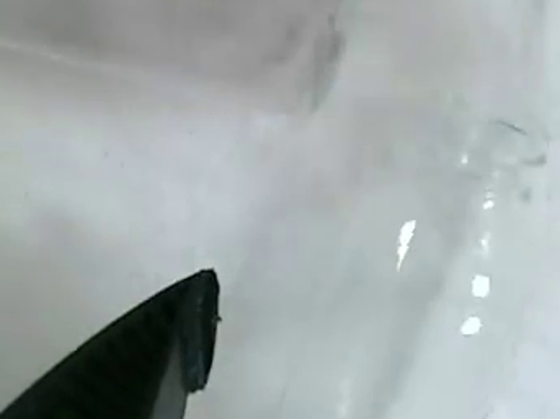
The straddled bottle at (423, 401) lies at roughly 184 mm from the camera.
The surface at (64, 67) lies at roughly 149 mm from the camera.
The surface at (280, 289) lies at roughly 170 mm from the camera.
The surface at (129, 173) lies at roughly 159 mm from the camera.
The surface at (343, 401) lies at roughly 184 mm from the camera.
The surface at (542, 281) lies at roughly 168 mm from the camera.
